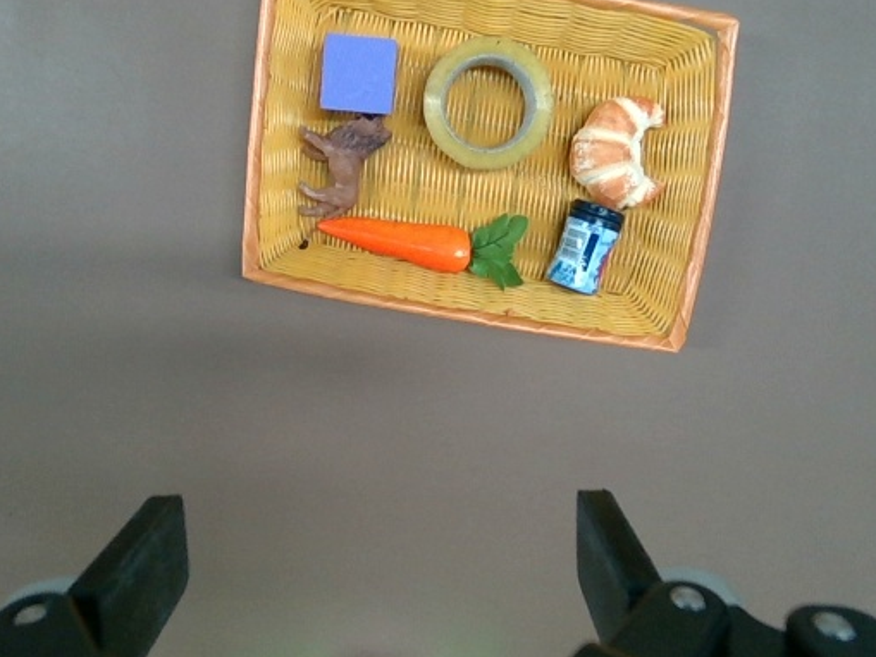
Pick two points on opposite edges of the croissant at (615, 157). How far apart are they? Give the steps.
Physical size ≈ 9.6 cm
Opposite edges: (615, 208), (617, 98)
Apparent size = sqrt((617 - 615)^2 + (208 - 98)^2) = 110 px
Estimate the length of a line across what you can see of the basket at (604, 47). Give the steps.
Physical size ≈ 39.7 cm
Opposite edges: (251, 112), (717, 185)
Apparent size = sqrt((717 - 251)^2 + (185 - 112)^2) = 472 px
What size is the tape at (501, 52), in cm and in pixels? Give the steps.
Physical size ≈ 11.2 cm
Opposite edges: (488, 38), (488, 169)
Apparent size = 169 - 38 = 131 px
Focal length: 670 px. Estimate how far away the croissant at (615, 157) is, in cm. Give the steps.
Depth = focal length * physical size / apparent size = 670 * 9.6 / 110 = 58.5 cm
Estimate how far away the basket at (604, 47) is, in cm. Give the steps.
Depth = focal length * physical size / apparent size = 670 * 39.7 / 472 = 56.4 cm
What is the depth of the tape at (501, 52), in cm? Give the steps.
Depth = focal length * physical size / apparent size = 670 * 11.2 / 131 = 57.3 cm
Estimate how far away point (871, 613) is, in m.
0.676
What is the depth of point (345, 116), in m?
0.608
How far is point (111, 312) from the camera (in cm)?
64.8
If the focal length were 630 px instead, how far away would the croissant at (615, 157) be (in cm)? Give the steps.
Depth = focal length * physical size / apparent size = 630 * 9.6 / 110 = 55.0 cm
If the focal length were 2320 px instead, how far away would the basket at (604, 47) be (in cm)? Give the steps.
Depth = focal length * physical size / apparent size = 2320 * 39.7 / 472 = 195.1 cm
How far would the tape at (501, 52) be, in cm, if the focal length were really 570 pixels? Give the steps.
Depth = focal length * physical size / apparent size = 570 * 11.2 / 131 = 48.7 cm
